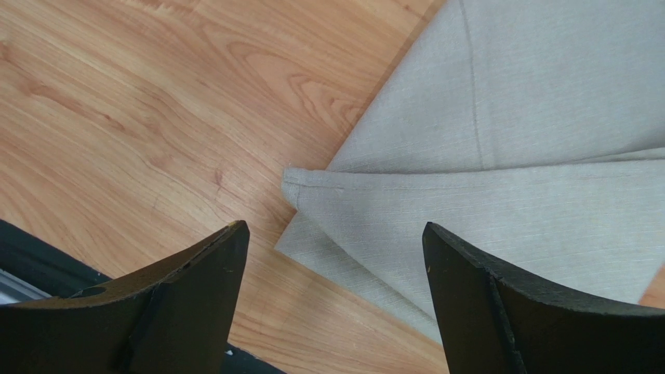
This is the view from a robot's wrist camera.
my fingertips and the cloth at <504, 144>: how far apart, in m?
0.149

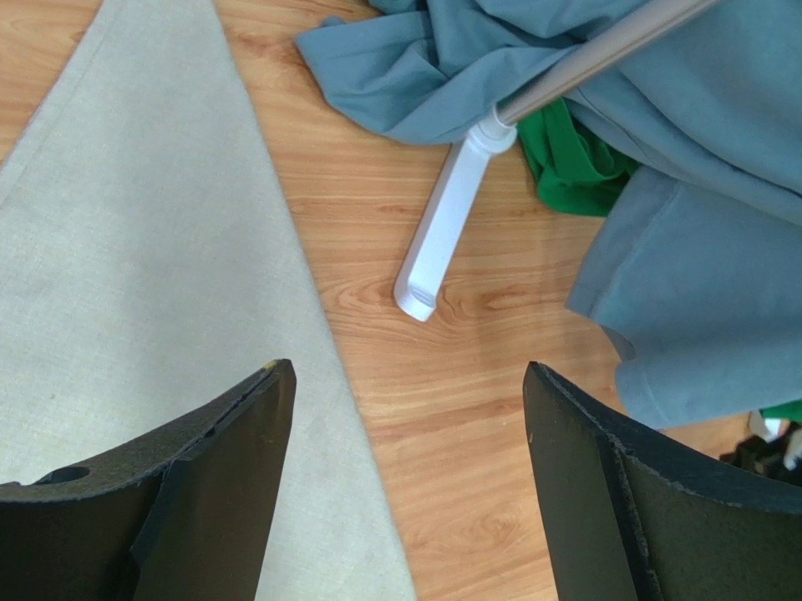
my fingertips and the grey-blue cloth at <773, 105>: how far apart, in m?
0.281

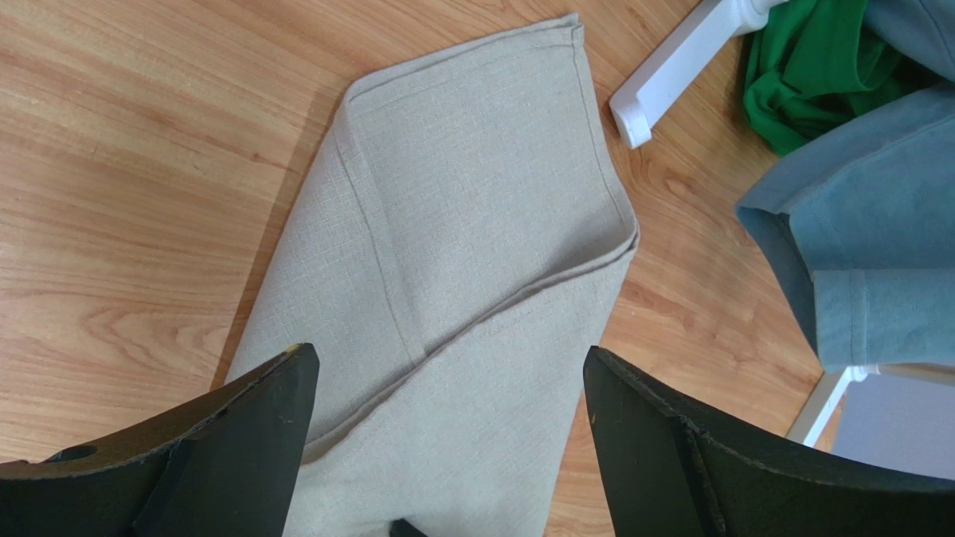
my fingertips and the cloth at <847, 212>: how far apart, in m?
0.312

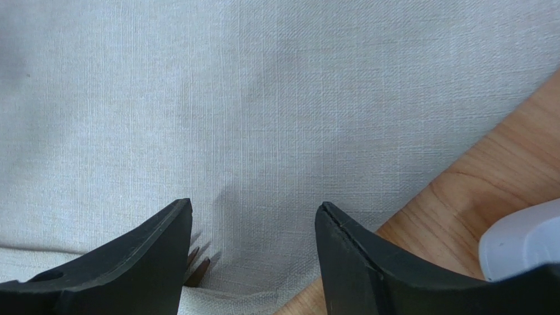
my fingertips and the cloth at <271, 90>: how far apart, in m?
0.054

